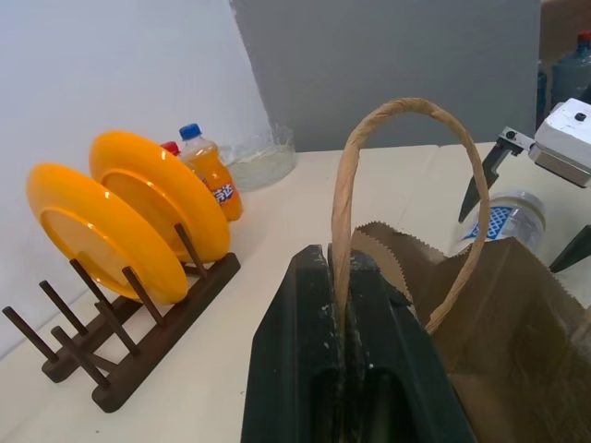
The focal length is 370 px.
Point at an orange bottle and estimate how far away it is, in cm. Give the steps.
Location: (212, 172)
Edges: (181, 128), (242, 210)
Size in the image = sqrt((242 - 181)^2 + (210 - 128)^2) = 102 px
Physical size: about 14.9 cm
Distance from the camera = focal length * physical size / size in the image = 370 * 14.9 / 102 = 54.0 cm
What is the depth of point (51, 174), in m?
0.297
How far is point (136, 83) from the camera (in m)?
0.568
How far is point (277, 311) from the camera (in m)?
0.067
